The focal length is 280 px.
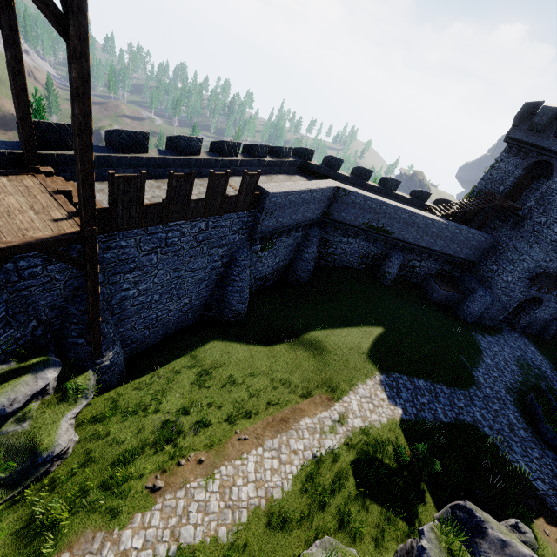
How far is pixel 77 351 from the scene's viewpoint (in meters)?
11.0

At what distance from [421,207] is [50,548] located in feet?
103

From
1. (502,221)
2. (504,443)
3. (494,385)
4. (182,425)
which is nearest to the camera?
(182,425)

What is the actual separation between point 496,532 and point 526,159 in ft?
92.5

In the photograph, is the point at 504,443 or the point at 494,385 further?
the point at 494,385

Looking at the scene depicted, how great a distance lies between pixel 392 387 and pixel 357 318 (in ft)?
19.4

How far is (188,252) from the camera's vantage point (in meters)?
13.5

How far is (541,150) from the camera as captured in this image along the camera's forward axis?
23156 millimetres

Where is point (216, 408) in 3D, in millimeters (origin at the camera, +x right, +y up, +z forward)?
(-2873, -6008, 12859)

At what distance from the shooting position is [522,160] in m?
24.8

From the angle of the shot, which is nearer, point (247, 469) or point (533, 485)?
point (247, 469)

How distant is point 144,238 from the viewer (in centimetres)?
1107

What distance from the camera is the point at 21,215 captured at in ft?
25.3

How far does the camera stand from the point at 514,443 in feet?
50.4

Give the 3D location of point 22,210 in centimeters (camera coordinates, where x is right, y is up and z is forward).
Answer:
(-725, 193, 788)

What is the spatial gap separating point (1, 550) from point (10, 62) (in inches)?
524

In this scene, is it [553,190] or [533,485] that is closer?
[533,485]

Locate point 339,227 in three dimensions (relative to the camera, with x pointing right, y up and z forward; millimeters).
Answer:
(5084, 4219, 23078)

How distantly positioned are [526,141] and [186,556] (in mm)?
35471

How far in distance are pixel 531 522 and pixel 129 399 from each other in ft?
55.9

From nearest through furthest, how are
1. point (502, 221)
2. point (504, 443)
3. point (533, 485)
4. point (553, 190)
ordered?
1. point (533, 485)
2. point (504, 443)
3. point (553, 190)
4. point (502, 221)

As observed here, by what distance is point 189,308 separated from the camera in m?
16.7

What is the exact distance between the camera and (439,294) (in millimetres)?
26172
